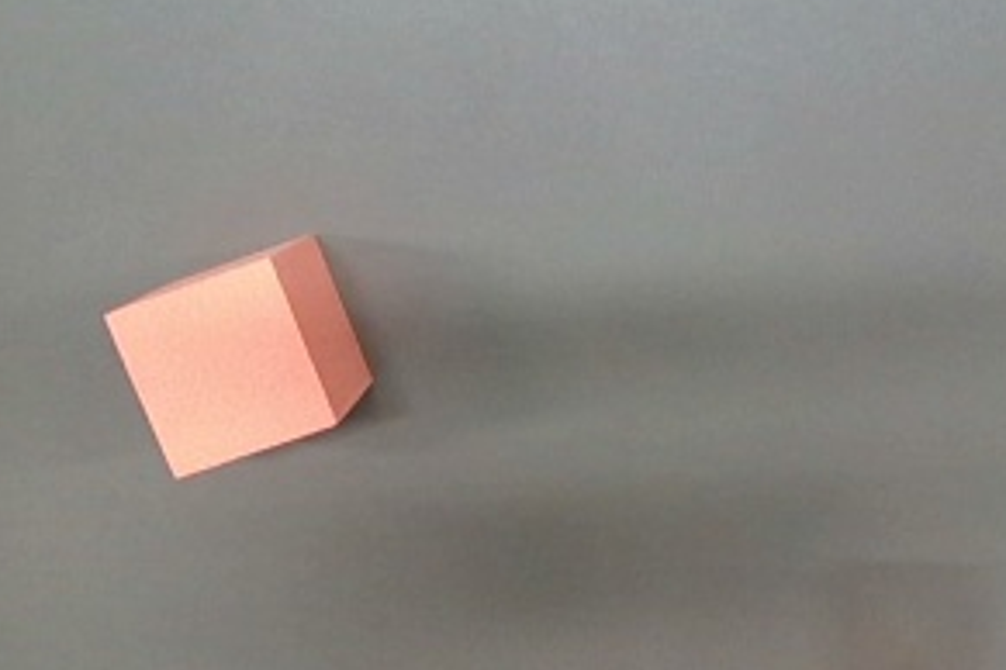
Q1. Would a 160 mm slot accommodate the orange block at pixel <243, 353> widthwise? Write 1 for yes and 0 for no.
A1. 1

